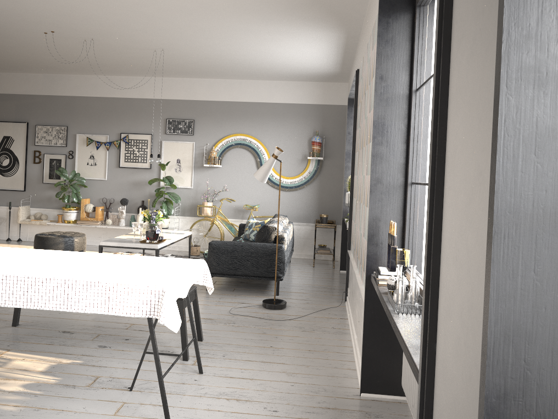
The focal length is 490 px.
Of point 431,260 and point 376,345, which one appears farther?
point 376,345

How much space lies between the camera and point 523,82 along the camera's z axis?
0.84 metres

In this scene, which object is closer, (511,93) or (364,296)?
(511,93)

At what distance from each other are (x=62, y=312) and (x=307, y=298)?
2568mm

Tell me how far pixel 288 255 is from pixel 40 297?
164 inches

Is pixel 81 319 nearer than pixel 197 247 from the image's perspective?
Yes

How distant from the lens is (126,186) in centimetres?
855

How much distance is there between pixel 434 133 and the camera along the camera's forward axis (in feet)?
4.47

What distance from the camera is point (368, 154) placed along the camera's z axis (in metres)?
3.73

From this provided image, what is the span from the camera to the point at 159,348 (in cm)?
391

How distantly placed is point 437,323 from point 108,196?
26.3 feet

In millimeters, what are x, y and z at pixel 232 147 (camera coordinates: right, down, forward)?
(-806, -1062, 8291)

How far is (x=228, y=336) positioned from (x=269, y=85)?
5.08 meters

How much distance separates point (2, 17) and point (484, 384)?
605 centimetres

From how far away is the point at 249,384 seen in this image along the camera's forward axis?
10.9 feet

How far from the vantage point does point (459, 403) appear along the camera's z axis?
115cm

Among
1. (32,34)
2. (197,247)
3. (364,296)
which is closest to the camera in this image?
(364,296)

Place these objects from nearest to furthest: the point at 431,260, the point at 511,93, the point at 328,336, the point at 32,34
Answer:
the point at 511,93, the point at 431,260, the point at 328,336, the point at 32,34

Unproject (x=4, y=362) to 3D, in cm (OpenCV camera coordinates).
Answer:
(-193, 107, 350)

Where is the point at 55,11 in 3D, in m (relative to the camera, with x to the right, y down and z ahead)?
(-2.34, -2.07, 4.95)

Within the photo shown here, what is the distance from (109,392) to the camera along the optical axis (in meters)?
3.12

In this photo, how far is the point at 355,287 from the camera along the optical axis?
4.51m

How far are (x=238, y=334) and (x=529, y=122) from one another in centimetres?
378
